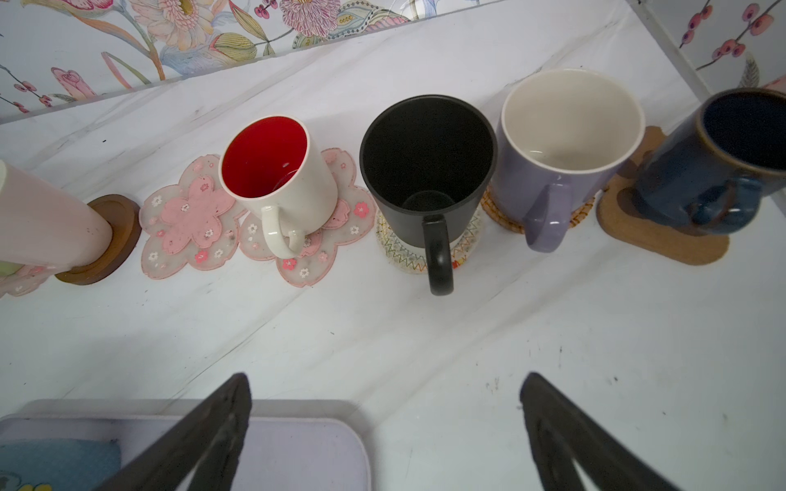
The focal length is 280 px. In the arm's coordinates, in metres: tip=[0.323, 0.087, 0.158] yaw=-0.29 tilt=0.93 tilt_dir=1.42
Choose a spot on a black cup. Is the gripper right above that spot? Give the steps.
Black cup: pixel (425, 170)
Going straight down, the gripper lands at: (412, 379)
Error right in the image ≈ 0.024 m
Error up in the image ≈ 0.158 m
Image right, in the arm's axes = (cos(yaw), sin(yaw)) = (cos(-0.29), sin(-0.29)) = (0.958, -0.286)
Image up, in the arm's axes = (-sin(yaw), cos(yaw)) = (0.286, 0.958)
Move = error right × image right + error up × image up = 0.024 × (0.958, -0.286) + 0.158 × (0.286, 0.958) = (0.068, 0.144) m
New position = tip + move = (0.323, 0.087) + (0.068, 0.144) = (0.391, 0.231) m
Length of the move = √(0.068² + 0.144²) = 0.159 m
Lined up (within 0.02 m)? 0.159 ≥ 0.02, so no
